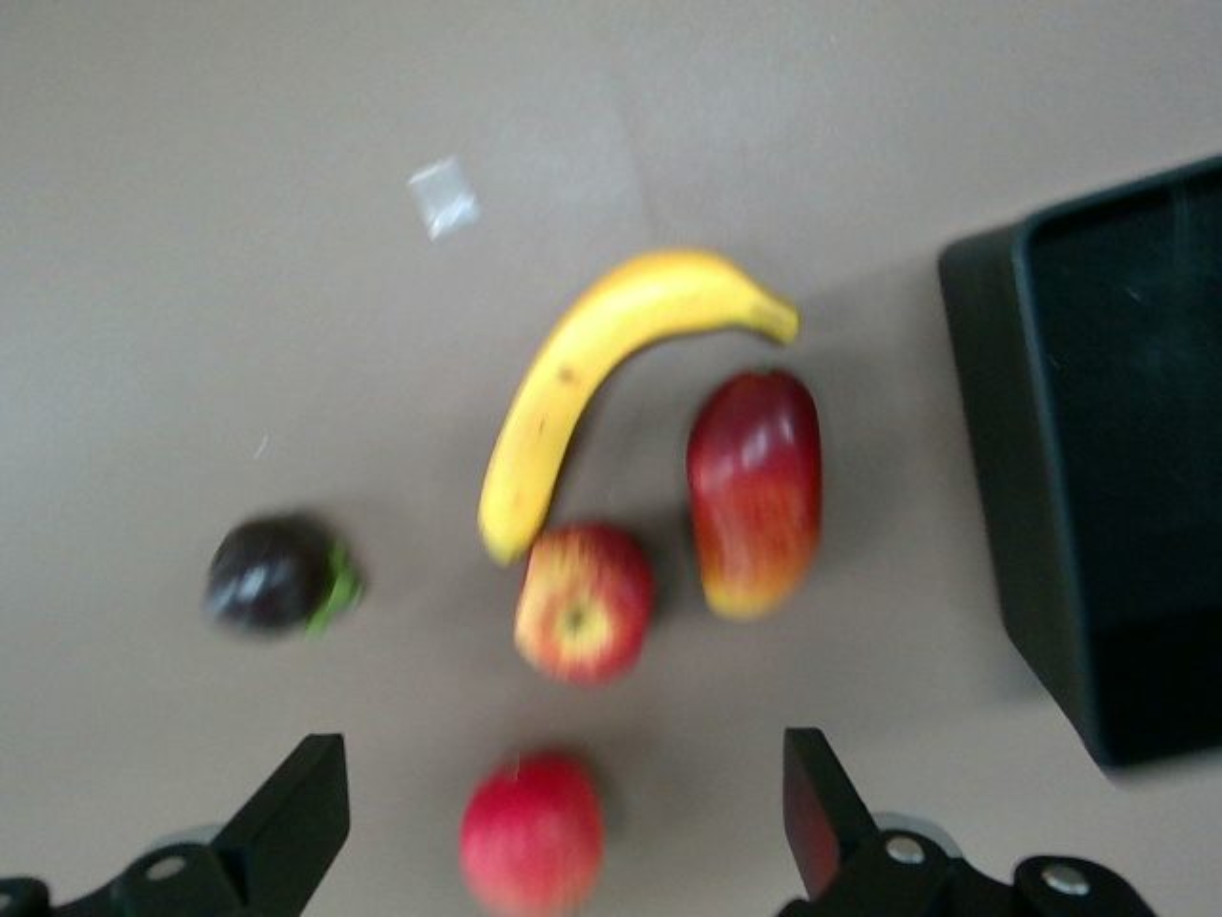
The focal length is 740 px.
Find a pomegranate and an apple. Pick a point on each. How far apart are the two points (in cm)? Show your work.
Pomegranate: pixel (531, 831), depth ~ 37.9 cm
Apple: pixel (583, 602), depth ~ 34.6 cm
Gap across the image ~ 12.8 cm
Depth gap = 37.9 - 34.6 = 3.3 cm
Distance = sqrt(gap across the image**2 + depth gap**2) = sqrt(12.8**2 + 3.3**2) = 13.2 cm
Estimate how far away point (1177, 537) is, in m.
0.383
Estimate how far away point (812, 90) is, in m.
0.334
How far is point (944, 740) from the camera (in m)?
0.421
